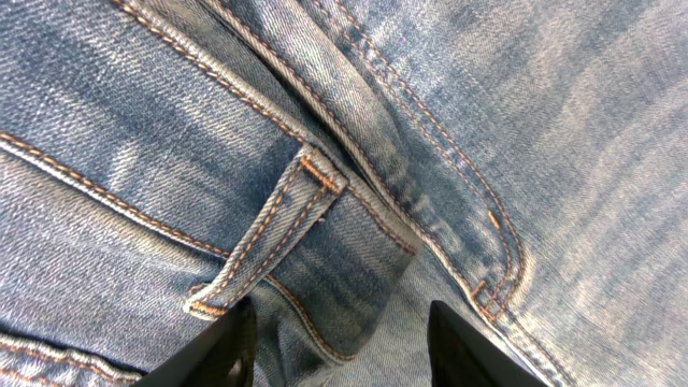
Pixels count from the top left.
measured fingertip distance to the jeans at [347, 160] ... 45 millimeters
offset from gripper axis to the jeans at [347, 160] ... 2 millimeters to the right, 35 millimeters up
